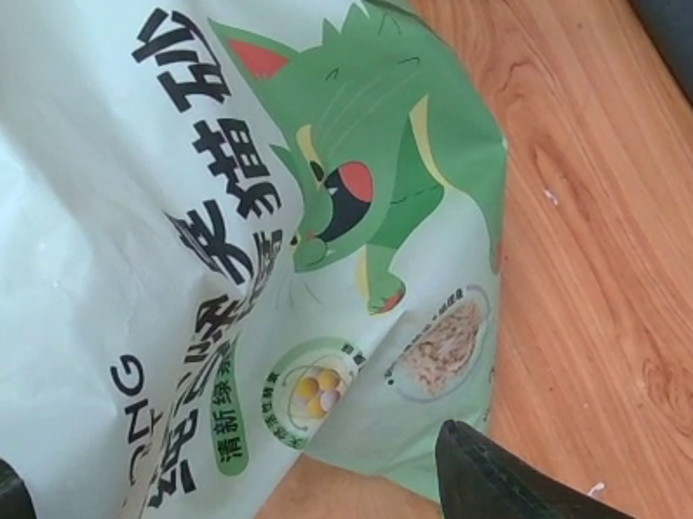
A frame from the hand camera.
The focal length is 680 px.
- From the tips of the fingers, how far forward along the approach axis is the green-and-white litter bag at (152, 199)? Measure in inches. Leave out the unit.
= 1.6
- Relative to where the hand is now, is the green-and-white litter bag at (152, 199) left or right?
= left
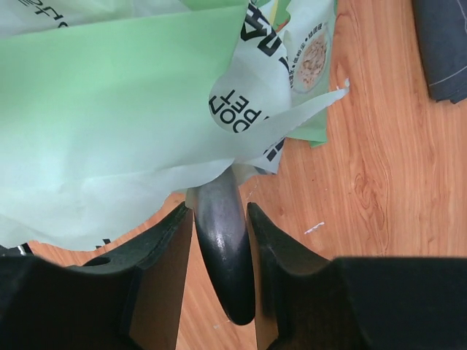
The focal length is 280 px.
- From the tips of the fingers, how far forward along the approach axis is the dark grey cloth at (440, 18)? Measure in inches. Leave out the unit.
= 8.2
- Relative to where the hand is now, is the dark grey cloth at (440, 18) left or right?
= right
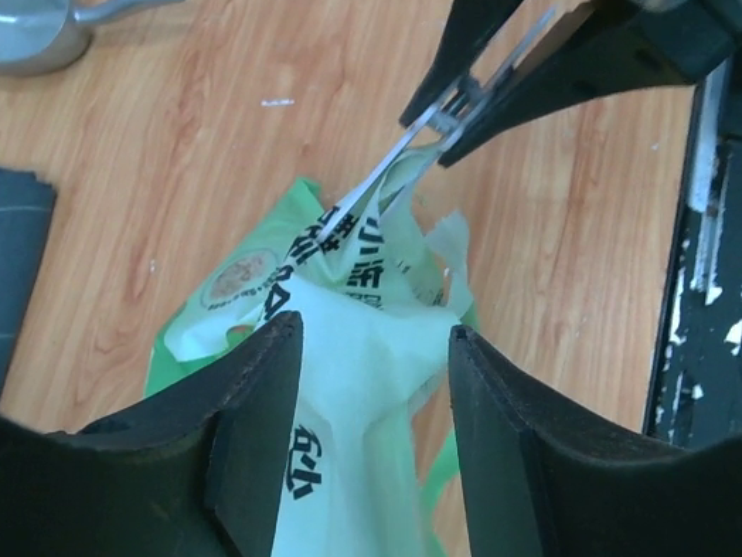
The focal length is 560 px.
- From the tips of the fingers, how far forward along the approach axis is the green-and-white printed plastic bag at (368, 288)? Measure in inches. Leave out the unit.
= 1.9
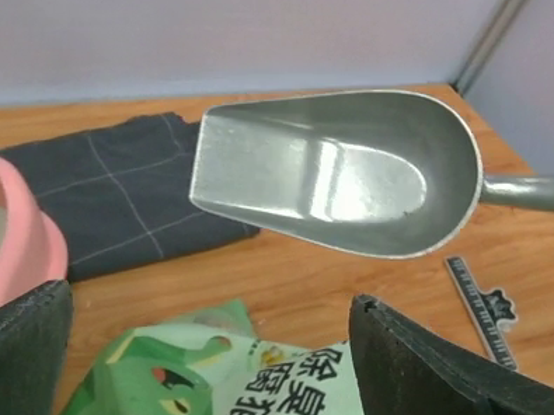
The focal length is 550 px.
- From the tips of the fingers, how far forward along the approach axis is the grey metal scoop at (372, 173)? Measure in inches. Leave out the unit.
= 4.9
